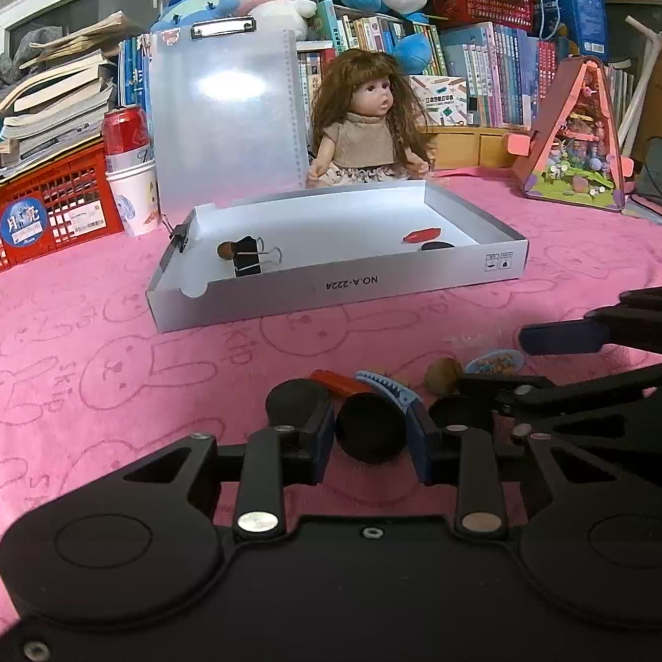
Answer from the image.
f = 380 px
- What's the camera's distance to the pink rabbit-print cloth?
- 0.199 metres.
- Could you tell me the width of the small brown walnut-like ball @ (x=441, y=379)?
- 0.018 metres.
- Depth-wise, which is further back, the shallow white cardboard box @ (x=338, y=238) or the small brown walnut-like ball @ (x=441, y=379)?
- The shallow white cardboard box.
